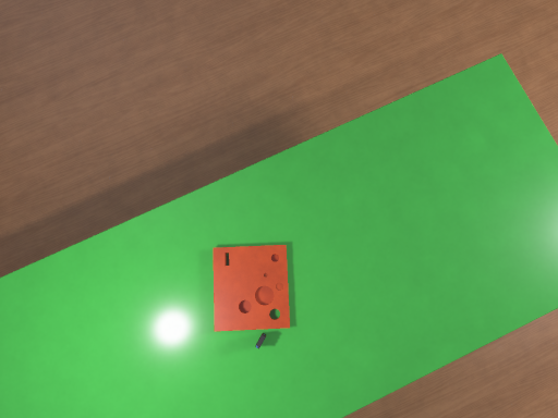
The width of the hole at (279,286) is 0.020 meters.
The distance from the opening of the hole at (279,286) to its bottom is 0.004 meters.
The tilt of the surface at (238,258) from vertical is 90 deg.
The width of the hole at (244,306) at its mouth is 0.032 meters.
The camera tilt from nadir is 10 deg.
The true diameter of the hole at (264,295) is 0.047 meters.
